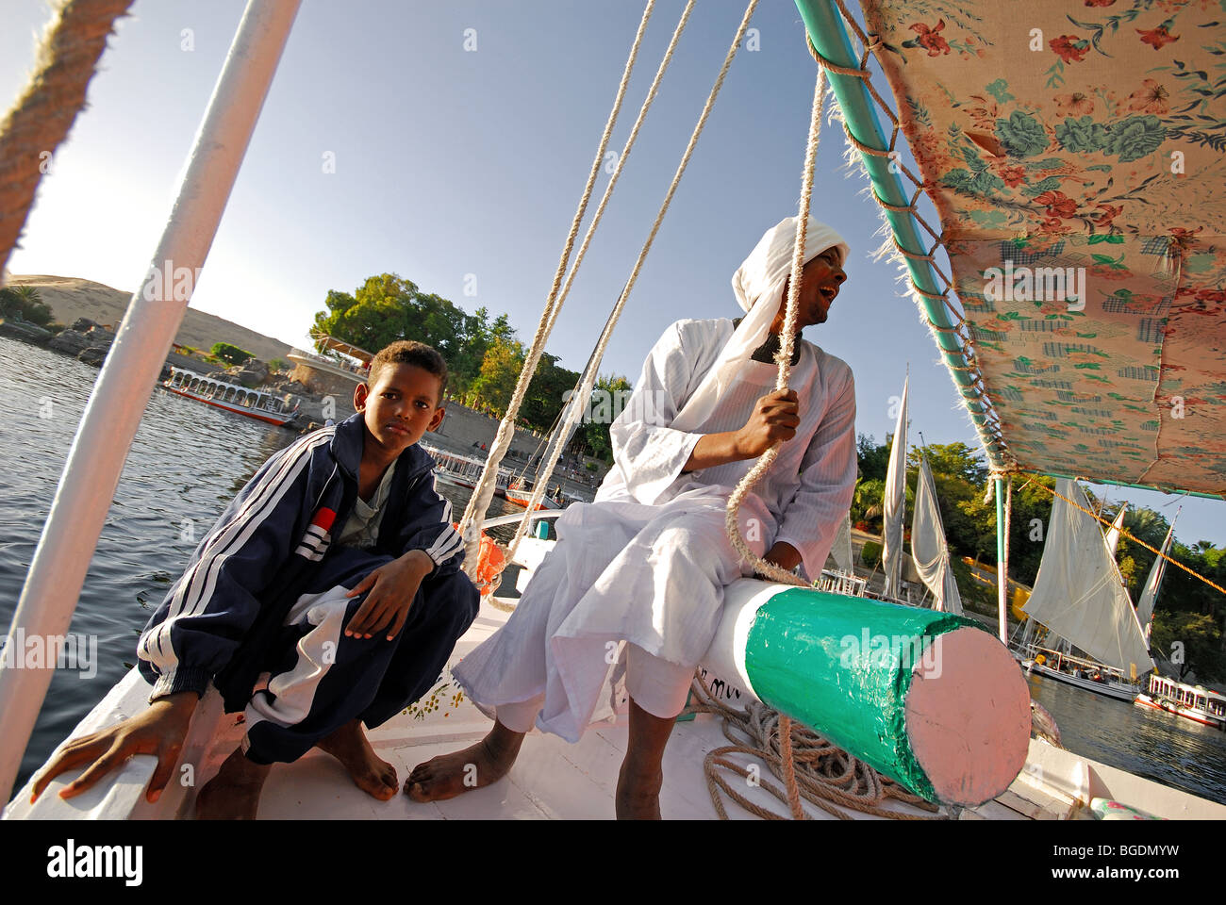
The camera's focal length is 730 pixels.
Question: Please verify whether the lens is less than 7 ft from the rope located at (784, 353).
Answer: yes

Question: Please verify whether the lens is less than 4 ft from the coiled rope located at (805, 769).
Answer: no

Question: Tell me how far into the scene the boy's dark trousers located at (351, 665) sits, measured from the camera. (in feet) Tell me briefly.
Answer: Around 5.0 ft.

Question: Estimate the true distance between the rope located at (784, 353) and the surface at (654, 712). (in feet) Tell me briefly.
Answer: Best guess: 2.6 ft.

Question: From where this photo was taken, how far away is the surface at (307, 514), in feet? Tell me briefly.
Answer: Around 5.1 ft.

Question: Find the depth of the surface at (88, 7). (in feet) Tell me briefly.
Answer: About 3.7 ft.

Question: what is distance of the surface at (314, 654) to the camera
(in feet) Answer in a sentence.
Answer: It's about 4.9 ft away.

